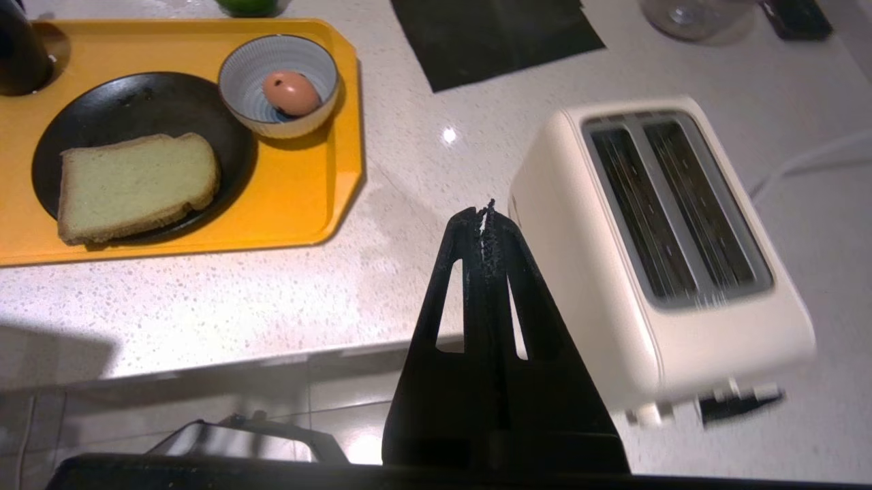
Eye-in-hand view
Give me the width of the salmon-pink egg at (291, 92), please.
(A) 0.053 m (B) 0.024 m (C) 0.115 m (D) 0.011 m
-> A
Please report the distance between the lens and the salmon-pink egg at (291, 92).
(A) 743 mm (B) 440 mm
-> B
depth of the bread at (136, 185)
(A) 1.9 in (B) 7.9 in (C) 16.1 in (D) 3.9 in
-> C
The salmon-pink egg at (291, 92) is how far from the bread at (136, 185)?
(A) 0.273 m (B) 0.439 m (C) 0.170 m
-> C
